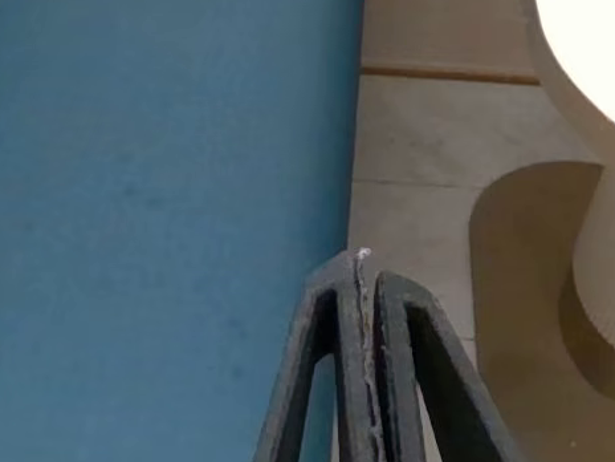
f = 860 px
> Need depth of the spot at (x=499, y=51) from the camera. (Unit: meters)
~1.724 m
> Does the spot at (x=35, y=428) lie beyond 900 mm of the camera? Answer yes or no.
no
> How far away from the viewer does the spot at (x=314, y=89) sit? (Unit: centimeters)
~90.9 cm
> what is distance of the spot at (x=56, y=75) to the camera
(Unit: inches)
~36.4 in
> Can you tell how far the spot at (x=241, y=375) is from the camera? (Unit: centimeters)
~64.5 cm
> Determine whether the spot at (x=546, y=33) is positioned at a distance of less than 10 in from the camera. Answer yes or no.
no
